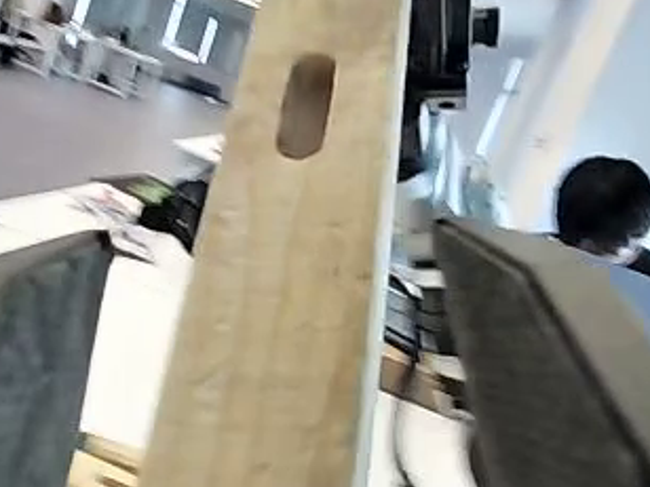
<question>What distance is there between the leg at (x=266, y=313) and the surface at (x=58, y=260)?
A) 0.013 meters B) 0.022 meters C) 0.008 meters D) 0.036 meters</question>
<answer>D</answer>
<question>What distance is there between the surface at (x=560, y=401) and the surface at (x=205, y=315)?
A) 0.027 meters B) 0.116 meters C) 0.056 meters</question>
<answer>C</answer>
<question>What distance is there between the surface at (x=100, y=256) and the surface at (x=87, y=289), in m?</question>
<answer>0.006 meters</answer>
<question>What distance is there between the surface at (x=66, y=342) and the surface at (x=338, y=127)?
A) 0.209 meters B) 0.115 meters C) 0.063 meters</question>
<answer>C</answer>
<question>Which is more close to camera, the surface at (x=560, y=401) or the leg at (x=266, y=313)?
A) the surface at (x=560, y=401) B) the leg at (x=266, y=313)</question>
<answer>A</answer>
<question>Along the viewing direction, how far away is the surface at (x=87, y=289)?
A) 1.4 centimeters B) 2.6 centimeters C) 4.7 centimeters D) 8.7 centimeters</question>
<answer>D</answer>
